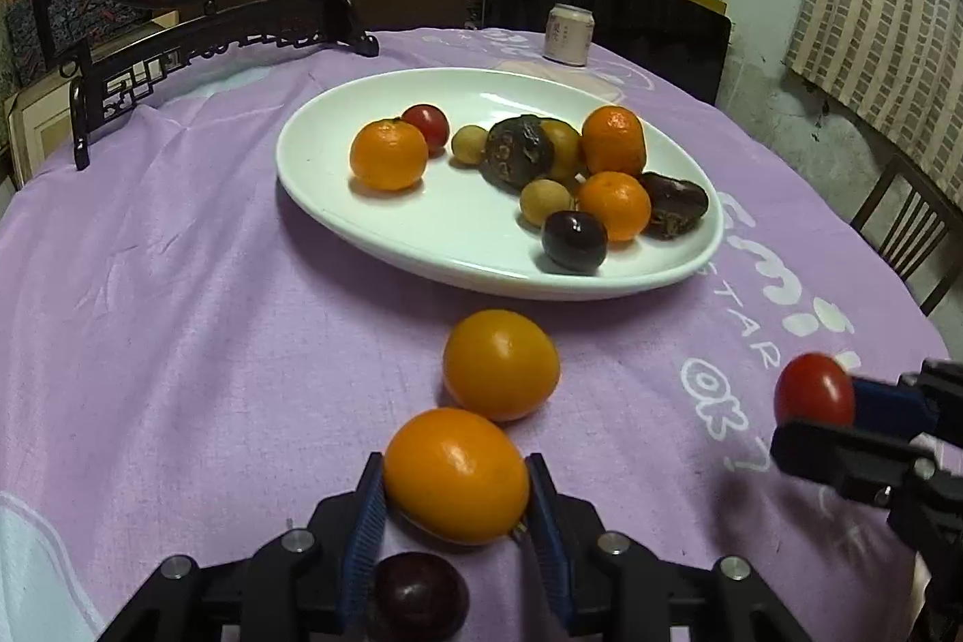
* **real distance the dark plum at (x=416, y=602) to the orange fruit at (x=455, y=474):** 32 mm.
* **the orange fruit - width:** 39 mm.
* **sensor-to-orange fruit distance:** 98 mm.
